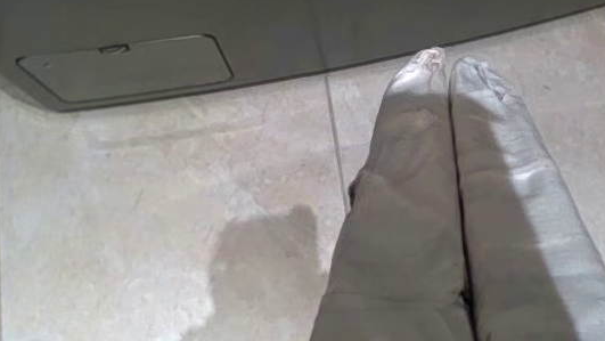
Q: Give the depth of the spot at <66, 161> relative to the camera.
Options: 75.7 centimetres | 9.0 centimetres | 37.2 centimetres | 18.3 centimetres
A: 75.7 centimetres
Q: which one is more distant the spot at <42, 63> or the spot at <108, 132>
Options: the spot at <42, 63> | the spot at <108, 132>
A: the spot at <108, 132>
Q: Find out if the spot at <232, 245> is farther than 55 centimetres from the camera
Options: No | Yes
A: Yes
